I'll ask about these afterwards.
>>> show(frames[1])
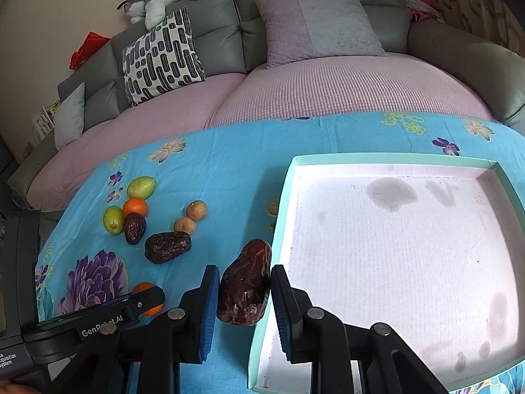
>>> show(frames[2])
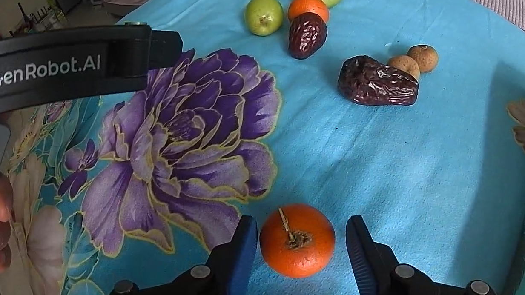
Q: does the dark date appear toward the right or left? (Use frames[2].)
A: Right.
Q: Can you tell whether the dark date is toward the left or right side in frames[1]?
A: Left.
